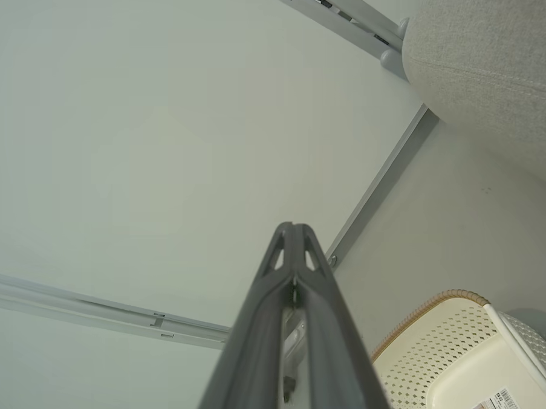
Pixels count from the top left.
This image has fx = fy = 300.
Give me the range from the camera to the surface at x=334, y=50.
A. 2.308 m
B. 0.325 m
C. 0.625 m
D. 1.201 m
C

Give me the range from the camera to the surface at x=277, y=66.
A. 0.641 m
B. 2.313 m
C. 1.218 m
A

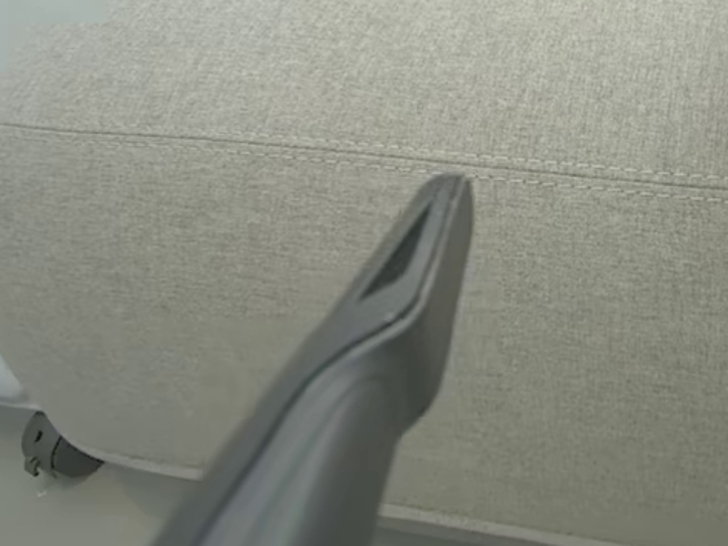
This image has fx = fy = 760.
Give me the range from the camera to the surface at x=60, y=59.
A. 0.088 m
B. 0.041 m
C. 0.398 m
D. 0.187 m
C

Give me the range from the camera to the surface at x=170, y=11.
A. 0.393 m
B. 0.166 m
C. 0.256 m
A

